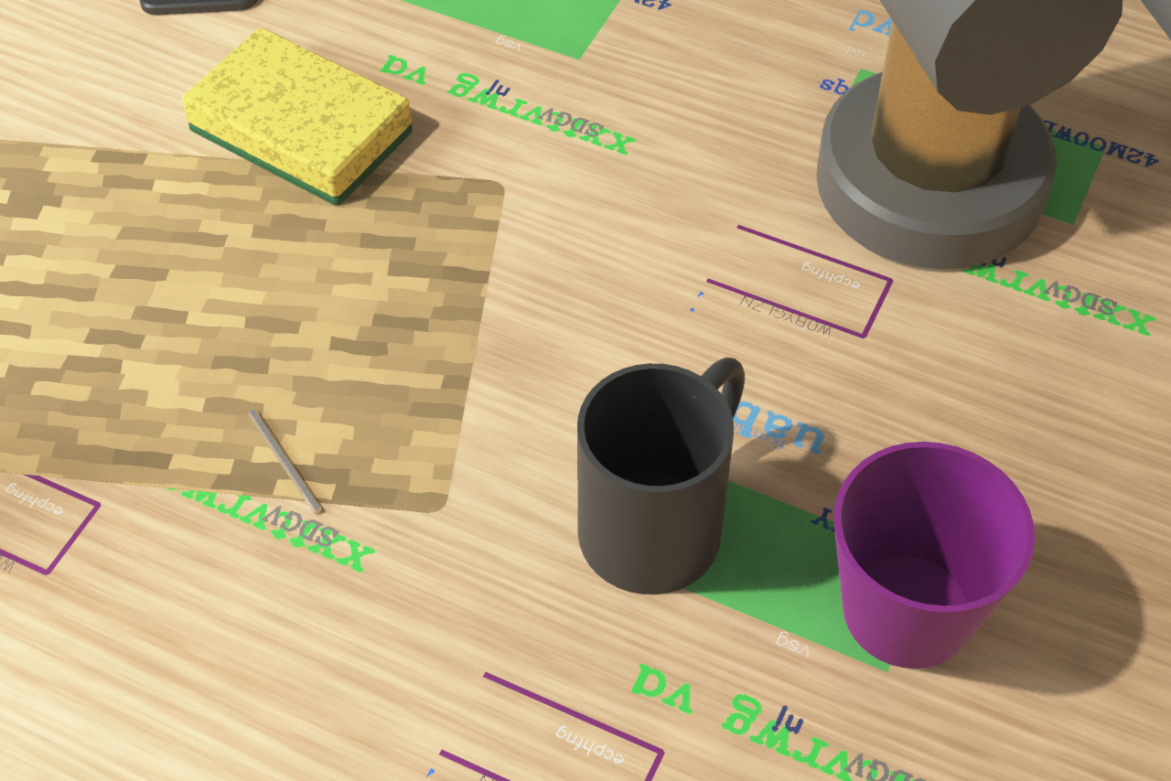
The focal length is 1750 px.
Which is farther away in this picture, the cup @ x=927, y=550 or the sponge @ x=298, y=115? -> The sponge.
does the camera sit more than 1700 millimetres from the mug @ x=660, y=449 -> No.
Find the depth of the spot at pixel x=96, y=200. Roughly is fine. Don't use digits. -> Nine hundred fifty-nine millimetres.
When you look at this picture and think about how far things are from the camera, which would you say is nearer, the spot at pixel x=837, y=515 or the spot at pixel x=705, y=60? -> The spot at pixel x=837, y=515.
